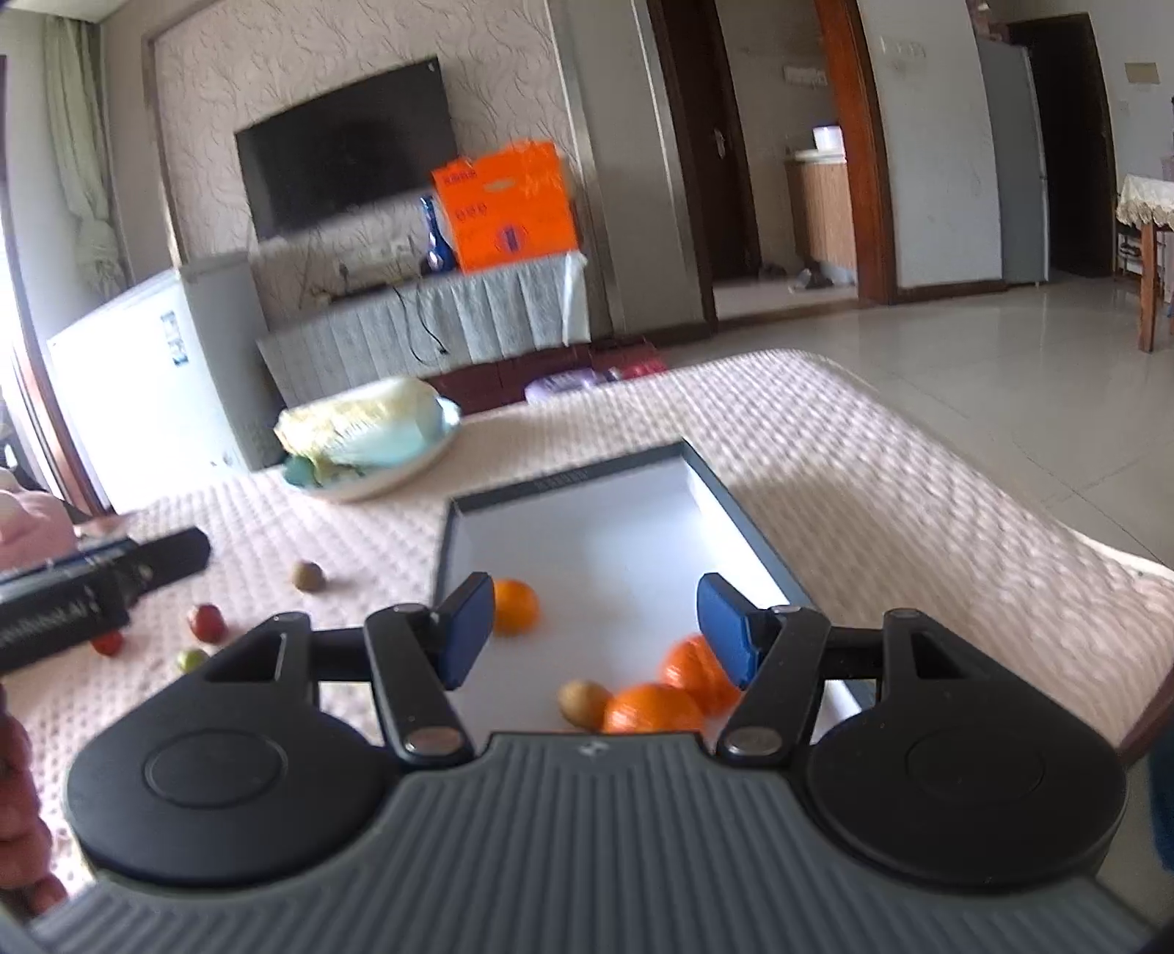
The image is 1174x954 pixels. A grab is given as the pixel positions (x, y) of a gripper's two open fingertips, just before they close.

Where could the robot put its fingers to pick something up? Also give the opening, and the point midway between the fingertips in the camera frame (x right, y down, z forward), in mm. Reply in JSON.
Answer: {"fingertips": [[287, 597], [333, 564]], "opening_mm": 47, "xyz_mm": [-217, 100, 365]}

